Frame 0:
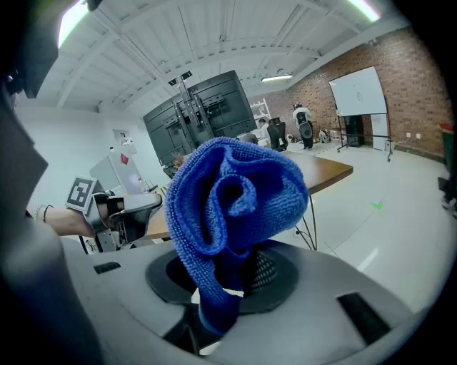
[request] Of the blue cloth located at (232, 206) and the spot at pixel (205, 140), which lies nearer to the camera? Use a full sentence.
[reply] Comparing the blue cloth located at (232, 206) and the spot at pixel (205, 140), the smaller distance from the camera belongs to the blue cloth located at (232, 206).
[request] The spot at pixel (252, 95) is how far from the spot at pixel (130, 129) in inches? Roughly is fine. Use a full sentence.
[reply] Between the spot at pixel (130, 129) and the spot at pixel (252, 95), the distance is 161 inches.
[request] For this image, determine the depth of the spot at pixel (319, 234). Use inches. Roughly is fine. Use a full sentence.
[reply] From the look of it, the spot at pixel (319, 234) is 34 inches from the camera.
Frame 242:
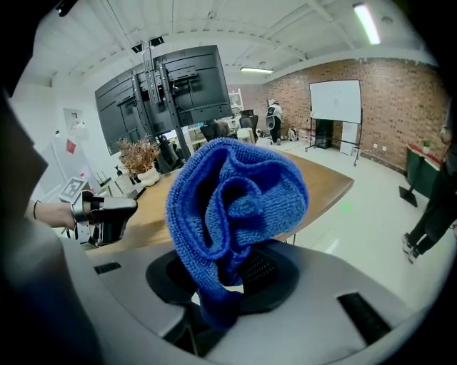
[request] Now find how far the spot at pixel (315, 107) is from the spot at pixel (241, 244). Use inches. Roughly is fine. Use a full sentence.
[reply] The real-world distance between the spot at pixel (241, 244) and the spot at pixel (315, 107) is approximately 130 inches.
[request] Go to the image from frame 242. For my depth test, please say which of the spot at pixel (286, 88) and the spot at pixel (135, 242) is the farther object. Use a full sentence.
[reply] When the spot at pixel (286, 88) and the spot at pixel (135, 242) are compared by camera distance, the farther is the spot at pixel (286, 88).
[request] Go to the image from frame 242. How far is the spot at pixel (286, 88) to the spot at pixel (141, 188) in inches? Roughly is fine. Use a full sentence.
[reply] The direct distance between the spot at pixel (286, 88) and the spot at pixel (141, 188) works out to 183 inches.
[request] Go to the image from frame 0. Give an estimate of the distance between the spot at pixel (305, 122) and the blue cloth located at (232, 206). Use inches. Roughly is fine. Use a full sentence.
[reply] The real-world distance between the spot at pixel (305, 122) and the blue cloth located at (232, 206) is approximately 136 inches.
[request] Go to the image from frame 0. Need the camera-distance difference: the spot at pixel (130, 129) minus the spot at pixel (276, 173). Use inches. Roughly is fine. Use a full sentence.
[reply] The camera's distance to the spot at pixel (130, 129) is greater than its distance to the spot at pixel (276, 173) by 74 inches.
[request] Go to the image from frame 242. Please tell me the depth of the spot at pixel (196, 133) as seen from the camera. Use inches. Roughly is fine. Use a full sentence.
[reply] The spot at pixel (196, 133) sits 124 inches from the camera.
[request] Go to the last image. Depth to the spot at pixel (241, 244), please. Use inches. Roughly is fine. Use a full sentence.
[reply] From where the picture was taken, the spot at pixel (241, 244) is about 3 inches away.
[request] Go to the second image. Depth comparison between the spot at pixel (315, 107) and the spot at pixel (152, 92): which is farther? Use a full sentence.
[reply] Given the spot at pixel (315, 107) and the spot at pixel (152, 92), the farther one from the lens is the spot at pixel (315, 107).
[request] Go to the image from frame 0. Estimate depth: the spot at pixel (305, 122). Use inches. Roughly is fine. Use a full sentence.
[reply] The spot at pixel (305, 122) appears at a camera distance of 90 inches.
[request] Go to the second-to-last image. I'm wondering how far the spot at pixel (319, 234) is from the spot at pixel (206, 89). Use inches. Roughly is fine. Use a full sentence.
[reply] The estimated distance from the spot at pixel (319, 234) to the spot at pixel (206, 89) is 75 inches.
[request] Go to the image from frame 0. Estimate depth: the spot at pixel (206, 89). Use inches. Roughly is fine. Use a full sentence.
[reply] The picture puts the spot at pixel (206, 89) at a depth of 35 inches.
